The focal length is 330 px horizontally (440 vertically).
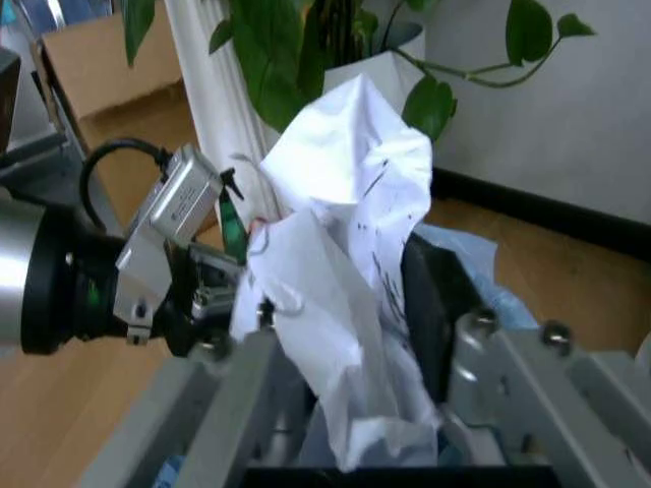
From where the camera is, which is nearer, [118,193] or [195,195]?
[195,195]

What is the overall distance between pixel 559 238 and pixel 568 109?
0.236 metres

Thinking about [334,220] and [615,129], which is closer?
[334,220]

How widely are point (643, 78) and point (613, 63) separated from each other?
0.053 metres

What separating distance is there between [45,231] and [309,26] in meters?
0.333

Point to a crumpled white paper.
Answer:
(351, 253)

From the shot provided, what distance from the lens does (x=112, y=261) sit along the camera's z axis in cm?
23.1

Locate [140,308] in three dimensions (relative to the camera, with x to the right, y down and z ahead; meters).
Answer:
(-0.132, 0.033, 0.237)

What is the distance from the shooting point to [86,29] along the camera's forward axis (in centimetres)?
86.4

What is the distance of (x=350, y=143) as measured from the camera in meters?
0.142

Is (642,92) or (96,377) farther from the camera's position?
(96,377)

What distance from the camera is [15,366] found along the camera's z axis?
935 mm

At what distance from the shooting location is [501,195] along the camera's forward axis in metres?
0.920

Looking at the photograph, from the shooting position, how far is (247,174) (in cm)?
98.8

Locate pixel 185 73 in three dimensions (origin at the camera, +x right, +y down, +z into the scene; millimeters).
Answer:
(-368, -350, 873)

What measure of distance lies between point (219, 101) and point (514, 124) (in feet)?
2.634

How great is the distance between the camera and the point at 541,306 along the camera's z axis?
2.258ft

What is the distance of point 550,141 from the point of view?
78.5cm
